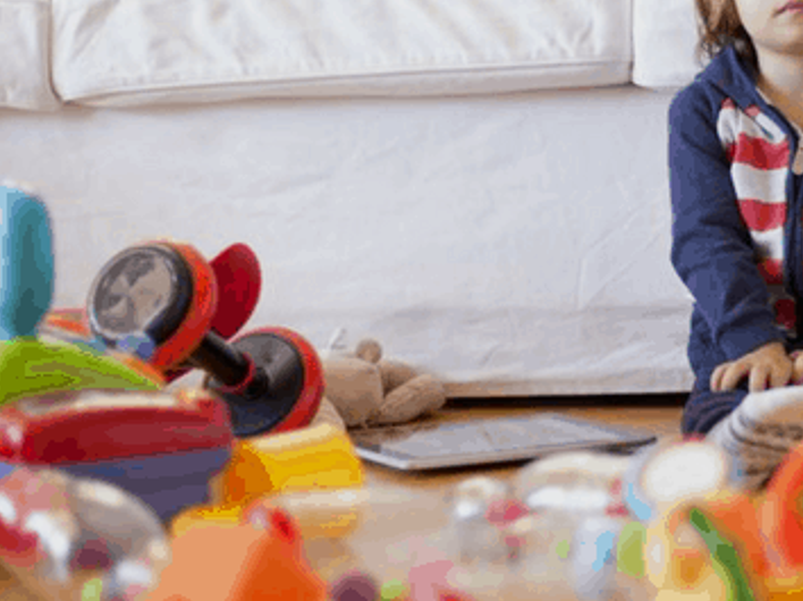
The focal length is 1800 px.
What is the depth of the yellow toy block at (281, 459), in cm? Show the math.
Endpoints: (217, 489), (362, 466)
Actual size ~ 13.0 cm
Size in pixels = sqrt((362 - 217)**2 + (489 - 466)**2) = 147 px
Distance = focal length * actual size / size in pixels = 1800 * 13.0 / 147 = 159.2 cm
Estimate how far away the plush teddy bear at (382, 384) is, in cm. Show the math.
Endpoints: (323, 389), (446, 389)
Actual size ~ 13.9 cm
Size in pixels = 446 - 323 = 123 px
Distance = focal length * actual size / size in pixels = 1800 * 13.9 / 123 = 203.4 cm
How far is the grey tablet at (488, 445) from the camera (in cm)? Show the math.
Endpoints: (358, 457), (646, 432)
Actual size ~ 30.6 cm
Size in pixels = sqrt((646 - 358)**2 + (457 - 432)**2) = 289 px
Distance = focal length * actual size / size in pixels = 1800 * 30.6 / 289 = 190.6 cm
